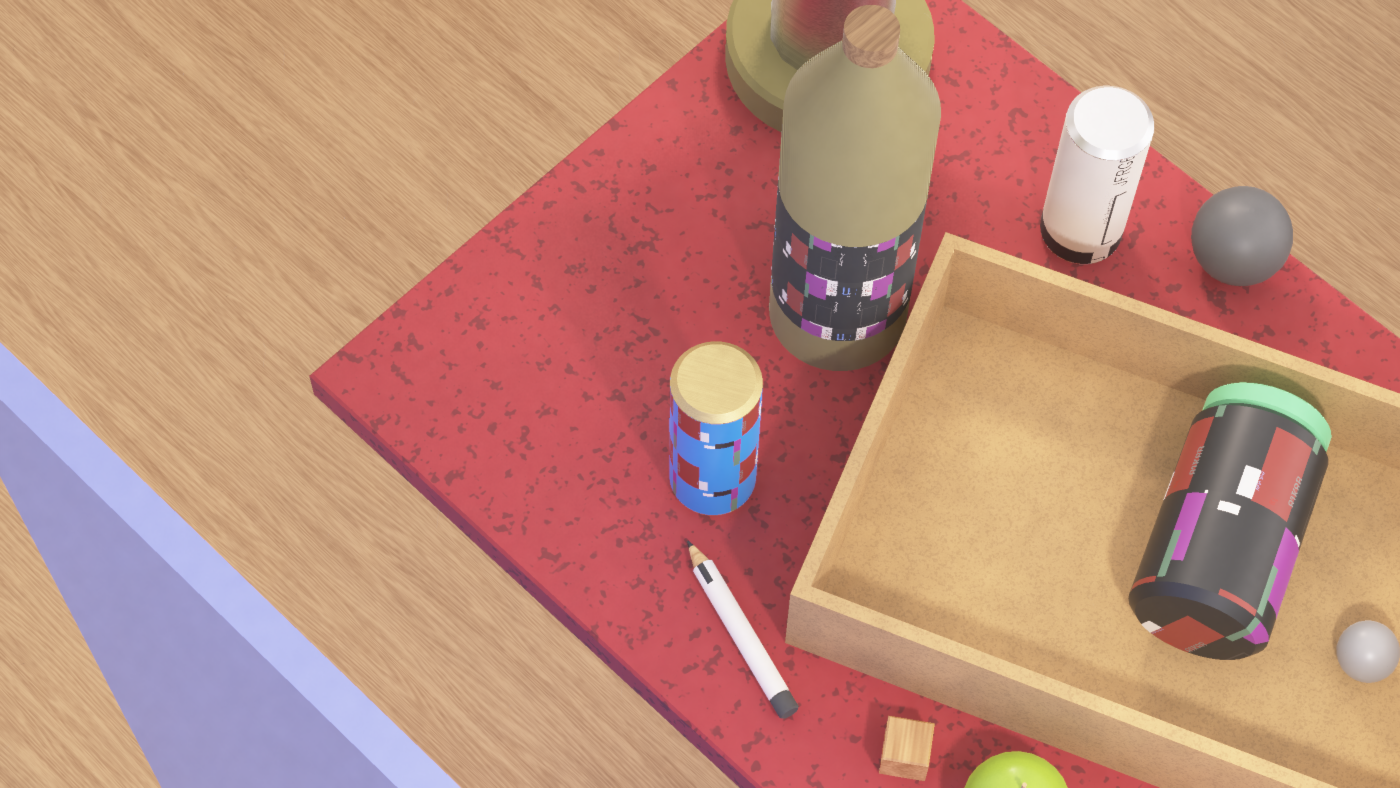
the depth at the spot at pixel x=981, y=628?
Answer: 1.60 m
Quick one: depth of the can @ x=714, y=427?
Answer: 1.52 m
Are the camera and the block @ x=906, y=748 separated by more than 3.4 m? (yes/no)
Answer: No
